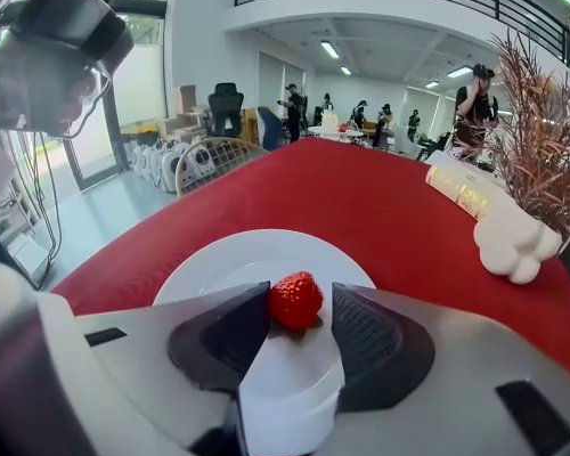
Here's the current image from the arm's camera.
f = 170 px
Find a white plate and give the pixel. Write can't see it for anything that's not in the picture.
<208, 262>
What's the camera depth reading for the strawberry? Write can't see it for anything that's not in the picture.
0.11 m.
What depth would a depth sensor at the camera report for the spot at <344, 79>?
3.77 m.
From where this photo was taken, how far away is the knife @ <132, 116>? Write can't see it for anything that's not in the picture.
can't see it
